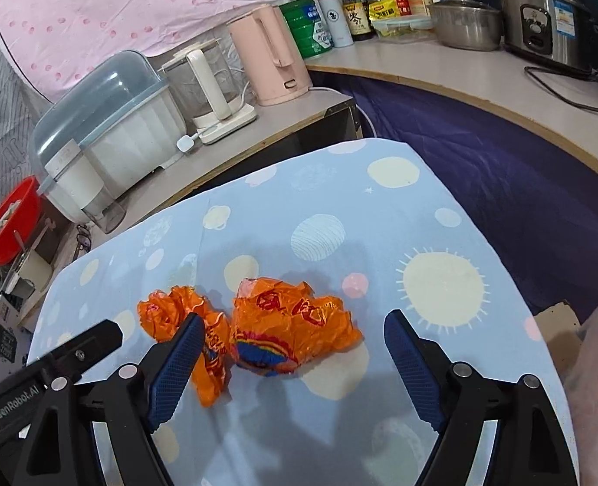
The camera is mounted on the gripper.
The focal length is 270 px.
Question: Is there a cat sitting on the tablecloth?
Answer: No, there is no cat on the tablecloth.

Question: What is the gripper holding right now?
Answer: Nothing; its jaws are open.

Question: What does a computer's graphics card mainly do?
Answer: It mainly processes and produces the images shown on the screen.

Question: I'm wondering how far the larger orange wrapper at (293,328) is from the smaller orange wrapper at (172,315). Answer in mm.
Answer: 95mm

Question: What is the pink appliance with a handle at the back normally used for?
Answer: It looks like an electric kettle, which is normally used for boiling water.

